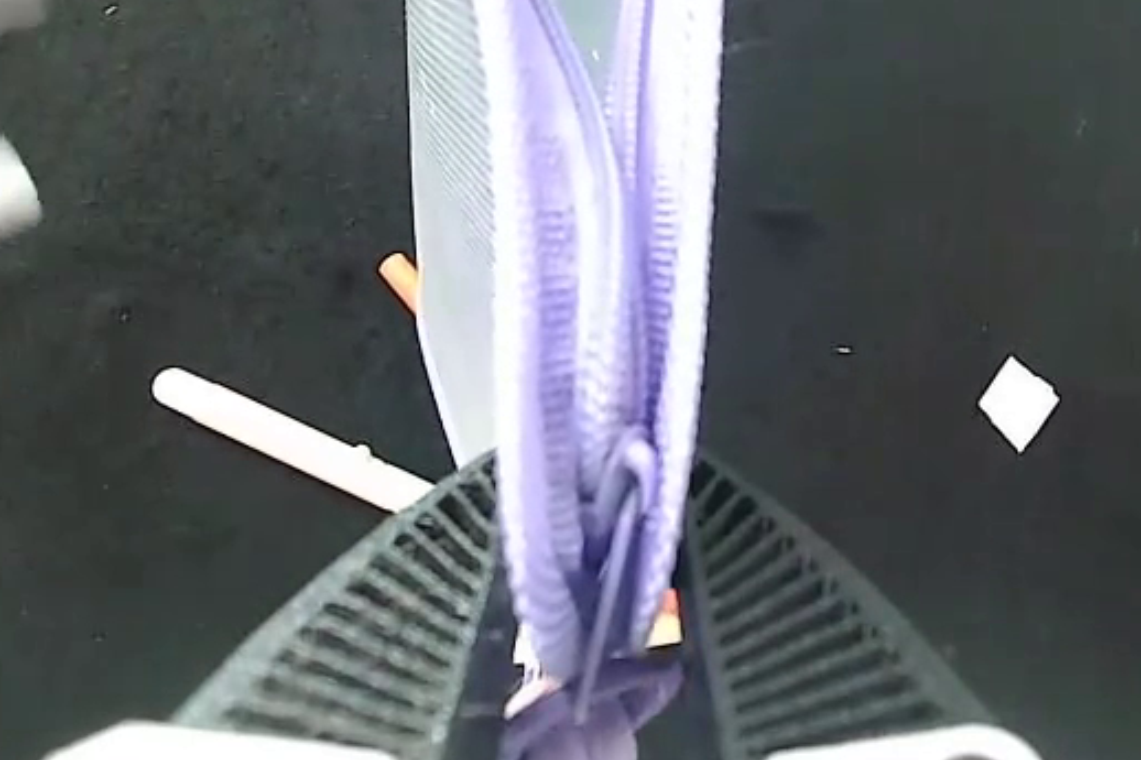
the small white scrap, width roughly 2.0 cm
